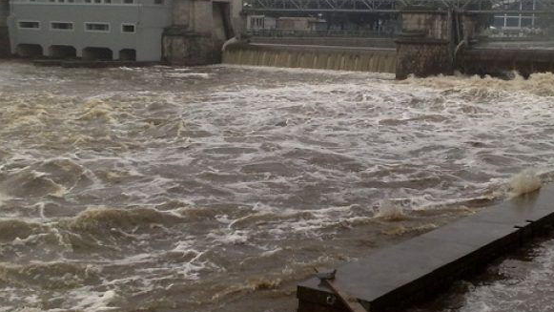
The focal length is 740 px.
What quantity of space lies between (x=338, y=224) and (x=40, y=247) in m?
4.26

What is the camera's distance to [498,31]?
7805 centimetres

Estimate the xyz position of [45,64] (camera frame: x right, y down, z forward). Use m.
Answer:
(-14.97, -5.93, 48.00)

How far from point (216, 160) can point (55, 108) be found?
38.3 ft

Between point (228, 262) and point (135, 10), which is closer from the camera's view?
point (228, 262)

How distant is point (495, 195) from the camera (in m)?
12.9

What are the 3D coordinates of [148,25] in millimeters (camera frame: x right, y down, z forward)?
(-8285, -8421, 47463)

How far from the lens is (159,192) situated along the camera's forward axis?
1338 cm

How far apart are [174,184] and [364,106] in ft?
46.7

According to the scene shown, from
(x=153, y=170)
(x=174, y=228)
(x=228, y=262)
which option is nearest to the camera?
(x=228, y=262)

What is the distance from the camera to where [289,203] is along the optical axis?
1262 centimetres

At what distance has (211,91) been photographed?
32819 mm

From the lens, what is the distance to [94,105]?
26376mm

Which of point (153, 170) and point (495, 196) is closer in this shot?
point (495, 196)

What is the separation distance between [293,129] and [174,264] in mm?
12444

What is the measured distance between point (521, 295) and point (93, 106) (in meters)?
21.3

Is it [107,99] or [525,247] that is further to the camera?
[107,99]

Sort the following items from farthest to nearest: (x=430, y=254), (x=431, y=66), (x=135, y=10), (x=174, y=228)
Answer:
(x=135, y=10) > (x=431, y=66) > (x=174, y=228) > (x=430, y=254)

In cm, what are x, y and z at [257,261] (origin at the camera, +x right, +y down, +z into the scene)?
(-24, 133, 938)

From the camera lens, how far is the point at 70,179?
14.4 m

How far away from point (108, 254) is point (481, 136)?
506 inches

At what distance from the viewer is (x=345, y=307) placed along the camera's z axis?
6.42 m

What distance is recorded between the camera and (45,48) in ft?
169
